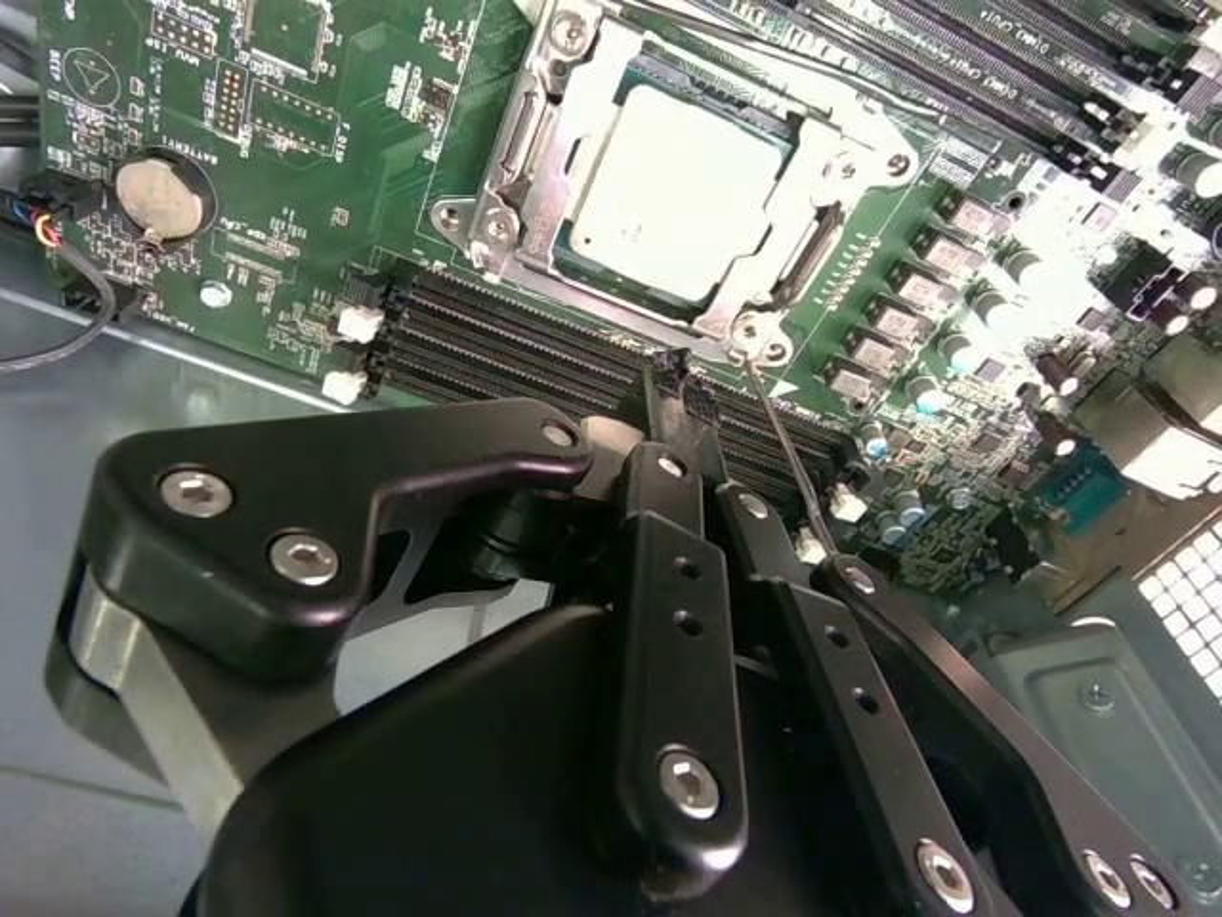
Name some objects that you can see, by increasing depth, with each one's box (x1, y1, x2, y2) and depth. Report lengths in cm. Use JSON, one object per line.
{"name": "metal CPU socket bracket", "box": [432, 0, 918, 365], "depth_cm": 16.6}
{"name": "black cable connector", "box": [19, 170, 107, 222], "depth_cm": 17.7}
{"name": "green motherboard", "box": [40, 0, 1211, 592], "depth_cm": 17.8}
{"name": "black cable connector", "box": [61, 271, 145, 323], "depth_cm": 19.6}
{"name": "black memory slot", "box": [376, 273, 853, 512], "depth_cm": 20.7}

